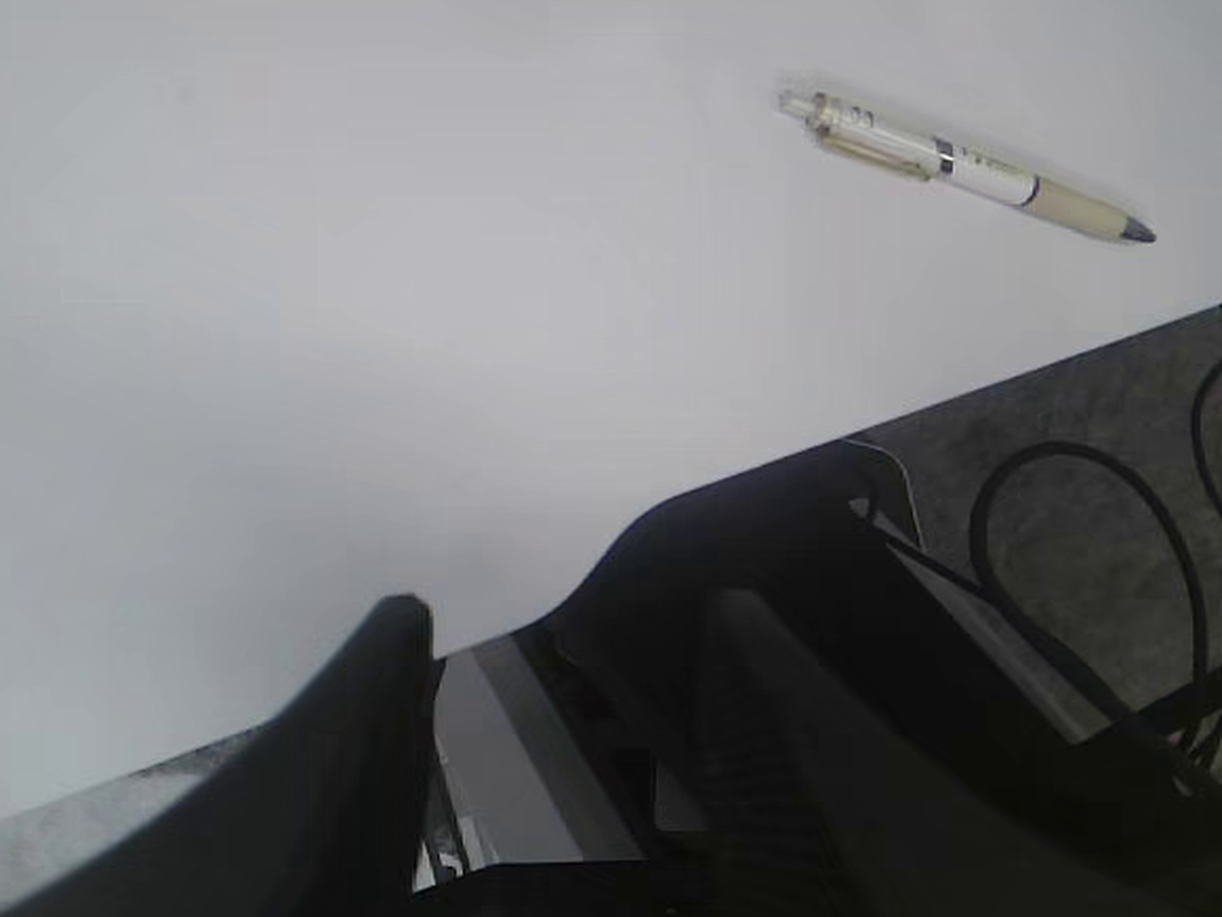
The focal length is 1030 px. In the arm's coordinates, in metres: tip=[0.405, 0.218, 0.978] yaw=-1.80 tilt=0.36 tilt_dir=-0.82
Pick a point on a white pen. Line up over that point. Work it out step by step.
White pen: at (960, 167)
Going straight down, the gripper lands at: (422, 451)
Error right in the image ≈ 0.180 m
Error up in the image ≈ 0.094 m
Image right, in the arm's axes = (cos(yaw), sin(yaw)) = (cos(-1.80), sin(-1.80)) = (-0.227, -0.974)
Image up, in the arm's axes = (-sin(yaw), cos(yaw)) = (0.974, -0.227)
Move = error right · image right + error up · image up = 0.180 · (-0.227, -0.974) + 0.094 · (0.974, -0.227) = (0.051, -0.197) m
Goal = tip + move = (0.405, 0.218) + (0.051, -0.197) = (0.456, 0.021) m
Distance to move = √(0.051² + (-0.197)²) = 0.203 m
Already lined up (within 0.02 m)? 0.203 ≥ 0.02, so no
